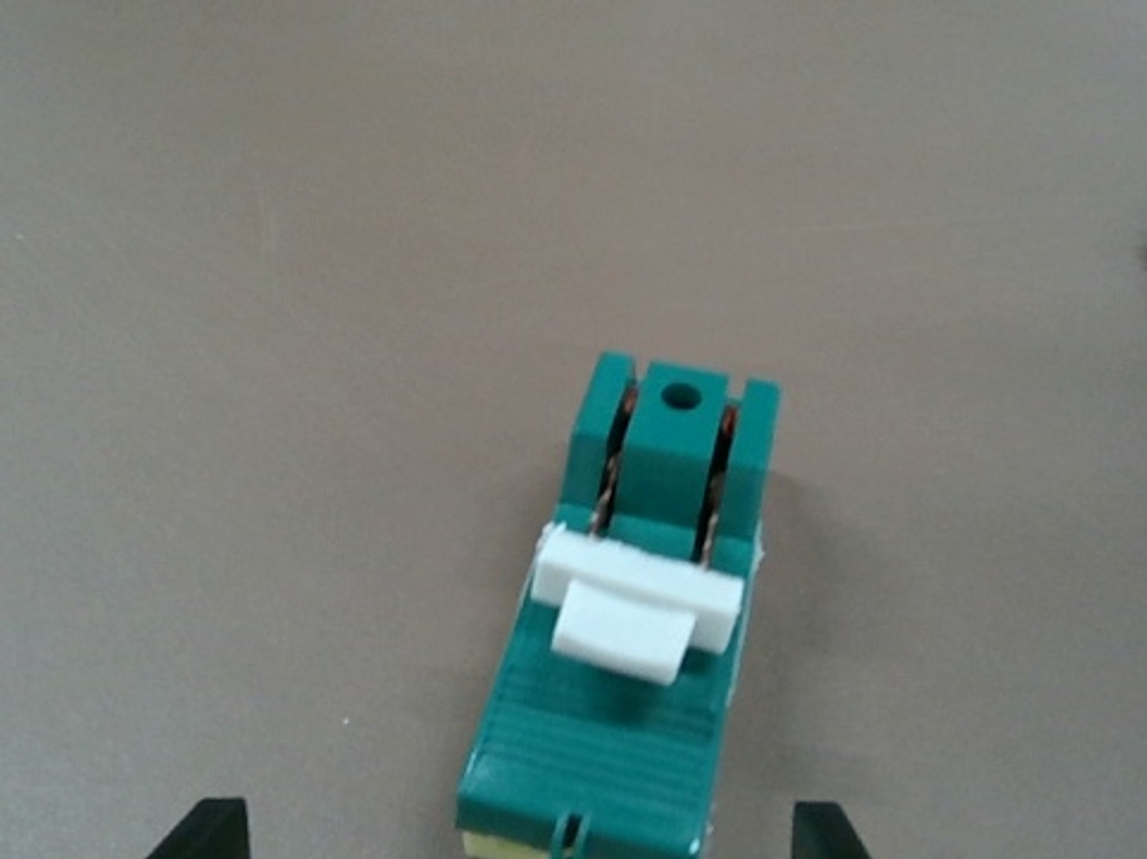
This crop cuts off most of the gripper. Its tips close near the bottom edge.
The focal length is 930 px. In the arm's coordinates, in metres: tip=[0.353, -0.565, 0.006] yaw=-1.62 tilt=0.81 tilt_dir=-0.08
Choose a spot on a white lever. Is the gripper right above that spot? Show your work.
White lever: at (631, 600)
Spot straight below the gripper: (520, 853)
Offset right in the image ≈ 0.020 m
Offset up in the image ≈ 0.034 m
Image right, in the arm's axes = (cos(yaw), sin(yaw)) = (cos(-1.62), sin(-1.62)) = (-0.049, -0.999)
Image up, in the arm's axes = (-sin(yaw), cos(yaw)) = (0.999, -0.049)
Move = offset right × image right + offset up × image up = 0.020 × (-0.049, -0.999) + 0.034 × (0.999, -0.049) = (0.033, -0.022) m
Goal = tip + move = (0.353, -0.565) + (0.033, -0.022) = (0.386, -0.587) m
Distance to move = √(0.033² + (-0.022)²) = 0.040 m
Lined up (within 0.02 m)? 0.040 ≥ 0.02, so no
